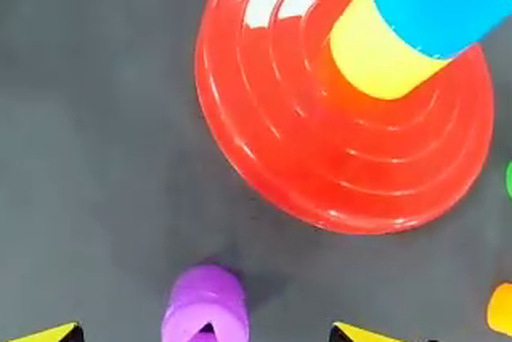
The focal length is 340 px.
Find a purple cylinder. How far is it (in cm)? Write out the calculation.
Location: (207, 317)
Edges: (162, 322), (247, 322)
Size in the image = 247 - 162 = 85 px
True size: about 2.8 cm
Depth = focal length * true size / size in the image = 340 * 2.8 / 85 = 11.2 cm
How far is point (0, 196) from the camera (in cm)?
16.2
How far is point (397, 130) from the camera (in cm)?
13.6
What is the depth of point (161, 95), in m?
0.160
